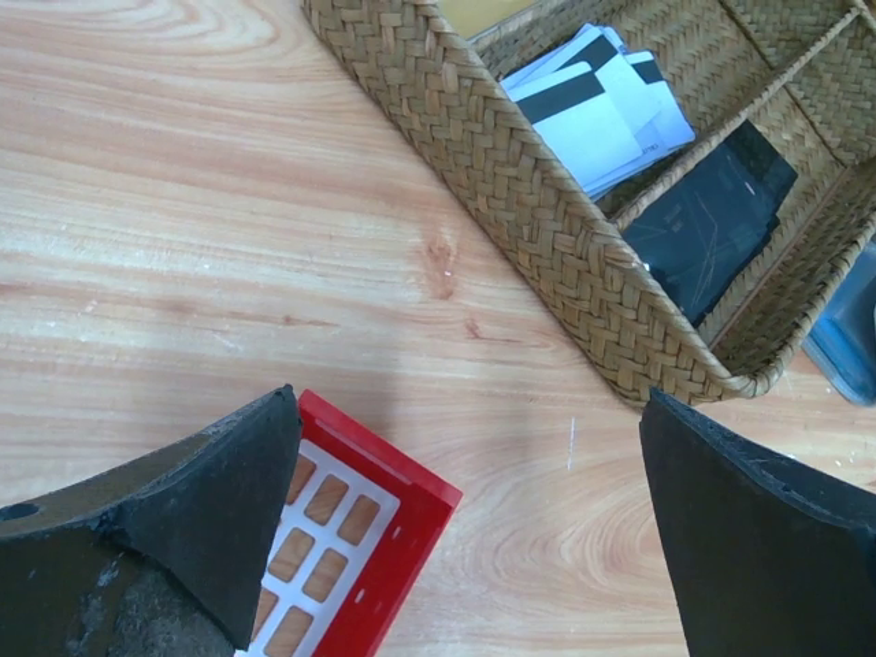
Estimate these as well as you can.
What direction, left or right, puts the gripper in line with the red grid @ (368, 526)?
left
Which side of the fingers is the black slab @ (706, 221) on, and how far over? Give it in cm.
right by 12.0 cm
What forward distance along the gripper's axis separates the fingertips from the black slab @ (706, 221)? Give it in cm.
15.8 cm
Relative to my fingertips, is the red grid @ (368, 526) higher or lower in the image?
lower
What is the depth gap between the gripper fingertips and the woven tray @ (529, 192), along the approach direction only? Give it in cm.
10.6 cm
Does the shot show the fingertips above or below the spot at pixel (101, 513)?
above
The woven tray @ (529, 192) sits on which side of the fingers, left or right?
right
